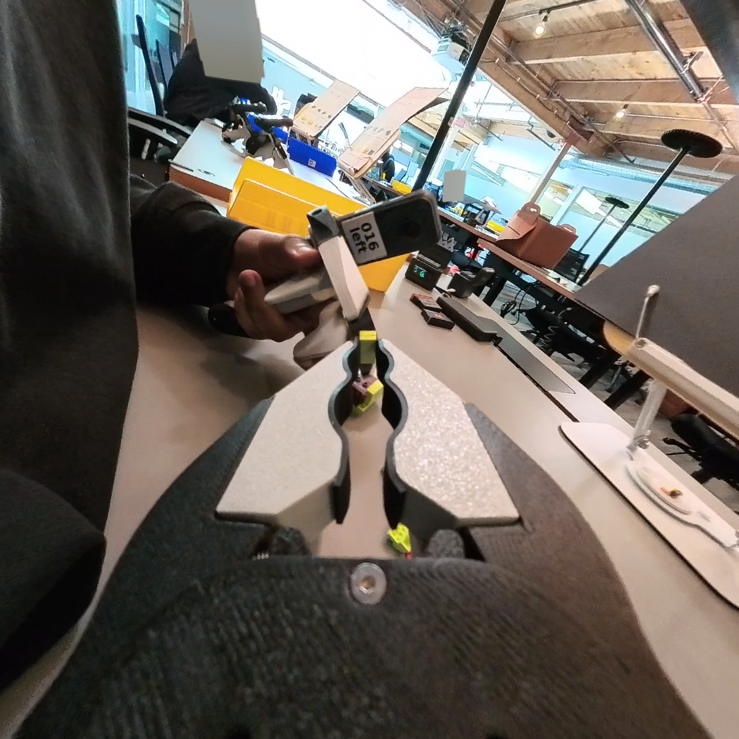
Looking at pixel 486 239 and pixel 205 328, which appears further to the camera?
pixel 486 239

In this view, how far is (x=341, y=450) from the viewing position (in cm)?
7.8

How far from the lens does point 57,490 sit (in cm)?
13.6

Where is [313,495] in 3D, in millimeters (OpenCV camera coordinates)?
(-12, 27, 67)

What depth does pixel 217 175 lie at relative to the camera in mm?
689

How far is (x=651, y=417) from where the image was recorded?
41.0 cm

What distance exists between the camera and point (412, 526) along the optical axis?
0.247 feet

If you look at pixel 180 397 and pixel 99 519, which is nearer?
pixel 99 519

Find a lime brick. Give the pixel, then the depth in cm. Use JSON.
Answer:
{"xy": [368, 350], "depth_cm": 14.1}

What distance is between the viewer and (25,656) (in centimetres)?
10.8

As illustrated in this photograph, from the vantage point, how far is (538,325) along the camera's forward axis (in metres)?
2.037

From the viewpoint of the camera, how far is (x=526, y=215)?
6.928 ft

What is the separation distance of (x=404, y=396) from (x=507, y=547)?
48mm

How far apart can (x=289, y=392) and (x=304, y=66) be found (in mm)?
6655

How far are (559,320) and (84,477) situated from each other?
6.869ft

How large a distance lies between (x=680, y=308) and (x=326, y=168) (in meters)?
1.977

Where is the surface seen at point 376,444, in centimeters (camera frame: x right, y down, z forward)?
(0.6, 6.4, 26.4)

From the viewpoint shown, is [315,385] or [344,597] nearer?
[344,597]
